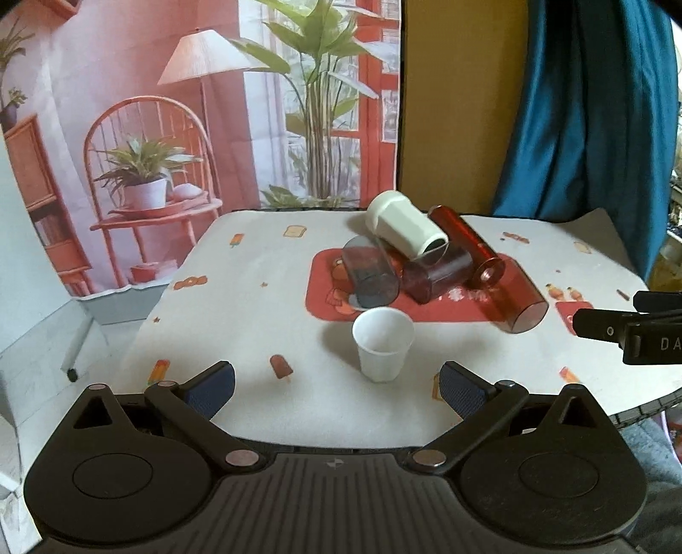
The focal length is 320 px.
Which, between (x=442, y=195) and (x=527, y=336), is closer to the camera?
(x=527, y=336)

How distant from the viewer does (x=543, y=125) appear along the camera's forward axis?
1.574 ft

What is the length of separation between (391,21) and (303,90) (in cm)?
28.4

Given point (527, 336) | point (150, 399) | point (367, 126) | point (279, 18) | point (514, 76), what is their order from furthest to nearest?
point (367, 126) > point (279, 18) > point (514, 76) > point (527, 336) > point (150, 399)

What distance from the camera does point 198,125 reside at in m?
0.660

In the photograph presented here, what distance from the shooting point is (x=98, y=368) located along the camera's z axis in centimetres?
90.8

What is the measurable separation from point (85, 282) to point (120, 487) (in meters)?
1.189

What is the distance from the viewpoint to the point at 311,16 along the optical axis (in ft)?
1.727

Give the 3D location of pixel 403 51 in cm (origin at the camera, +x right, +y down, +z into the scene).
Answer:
(16.0, -57.1, 60.1)

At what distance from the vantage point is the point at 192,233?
84.2 cm

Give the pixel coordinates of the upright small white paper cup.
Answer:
(383, 344)

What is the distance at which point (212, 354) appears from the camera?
376 mm

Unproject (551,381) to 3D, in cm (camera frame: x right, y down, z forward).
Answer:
(27.0, 11.7, 32.4)

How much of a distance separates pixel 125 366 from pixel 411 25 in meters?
0.879

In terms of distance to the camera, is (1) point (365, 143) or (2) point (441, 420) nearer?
(2) point (441, 420)

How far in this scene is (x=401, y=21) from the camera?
552 millimetres

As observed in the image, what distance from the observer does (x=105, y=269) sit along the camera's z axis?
86.6 centimetres

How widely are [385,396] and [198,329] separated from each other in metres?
0.261
